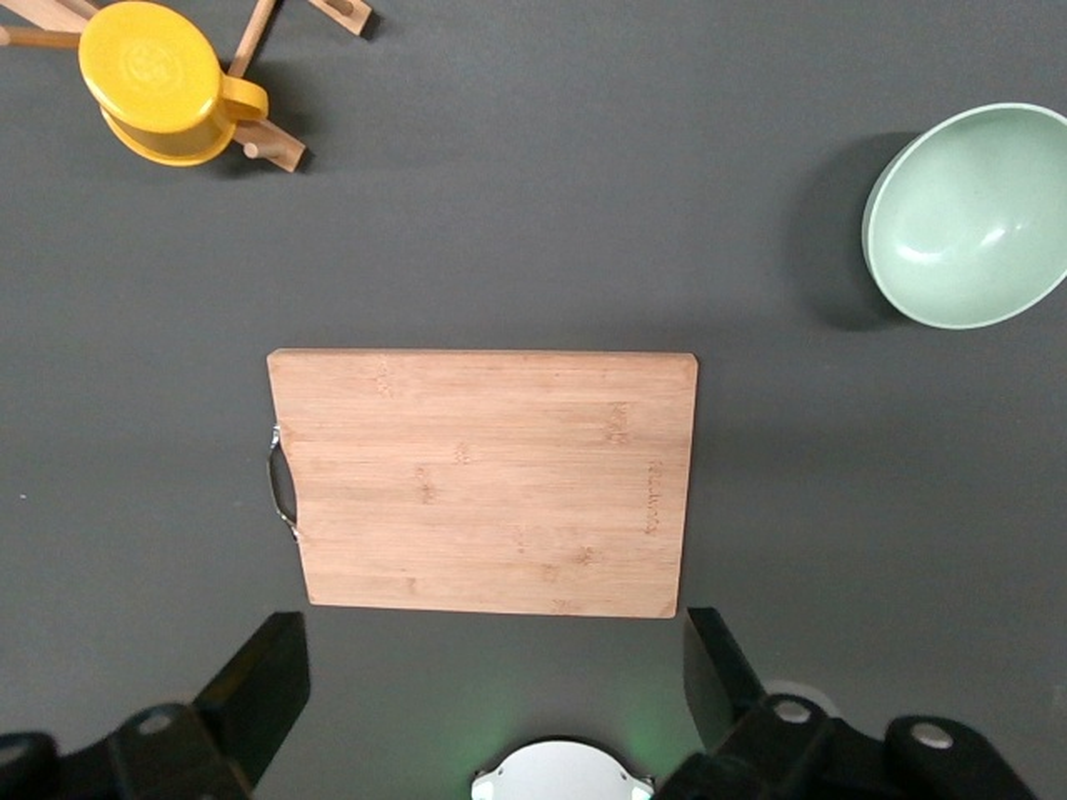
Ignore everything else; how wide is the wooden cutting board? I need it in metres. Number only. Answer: 0.322
